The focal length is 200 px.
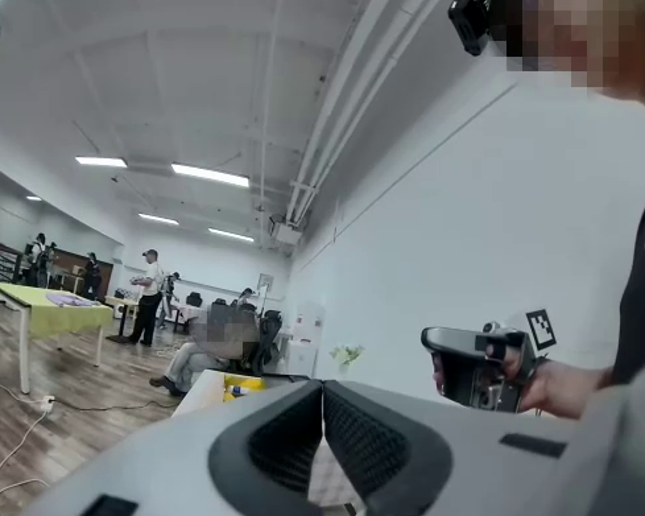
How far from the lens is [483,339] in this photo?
185mm

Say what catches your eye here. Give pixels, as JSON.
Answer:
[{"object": "yellow box", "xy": [240, 383]}]

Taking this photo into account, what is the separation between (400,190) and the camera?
1.32 meters

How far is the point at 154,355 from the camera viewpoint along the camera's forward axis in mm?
2381

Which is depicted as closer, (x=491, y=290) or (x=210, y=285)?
(x=491, y=290)

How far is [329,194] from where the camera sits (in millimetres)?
3393

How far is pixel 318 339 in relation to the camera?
207.0cm

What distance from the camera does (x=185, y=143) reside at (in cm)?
292.2

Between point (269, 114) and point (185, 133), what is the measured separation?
159.0cm

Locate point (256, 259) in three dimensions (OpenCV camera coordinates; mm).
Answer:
(-1932, 15, 5673)

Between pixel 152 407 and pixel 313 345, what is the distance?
177.3 centimetres

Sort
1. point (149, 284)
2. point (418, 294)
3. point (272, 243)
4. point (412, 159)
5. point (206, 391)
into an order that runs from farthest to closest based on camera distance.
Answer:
point (272, 243) > point (149, 284) > point (412, 159) > point (418, 294) > point (206, 391)

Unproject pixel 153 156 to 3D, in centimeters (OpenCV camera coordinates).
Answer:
(-335.6, -218.3, 312.9)

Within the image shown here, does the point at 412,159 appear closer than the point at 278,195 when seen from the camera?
Yes

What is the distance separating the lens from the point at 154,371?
1.89 meters

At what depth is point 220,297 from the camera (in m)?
5.21

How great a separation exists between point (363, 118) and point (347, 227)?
1478 mm

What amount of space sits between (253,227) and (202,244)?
1.67 metres
